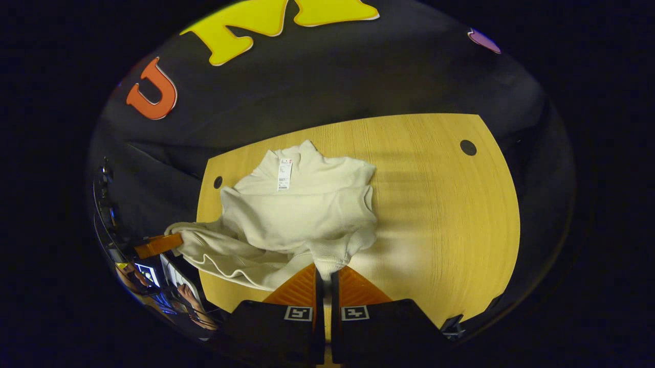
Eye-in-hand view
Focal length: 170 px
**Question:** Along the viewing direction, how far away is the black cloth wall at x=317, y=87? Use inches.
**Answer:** Approx. 13.1 in

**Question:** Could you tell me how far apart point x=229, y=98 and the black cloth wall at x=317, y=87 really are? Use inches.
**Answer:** Approx. 9.5 in

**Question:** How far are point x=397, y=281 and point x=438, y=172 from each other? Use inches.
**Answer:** Approx. 12.1 in

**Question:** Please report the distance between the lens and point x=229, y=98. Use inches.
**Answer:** Approx. 12.6 in

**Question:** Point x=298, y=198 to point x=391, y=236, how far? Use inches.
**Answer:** Approx. 9.7 in

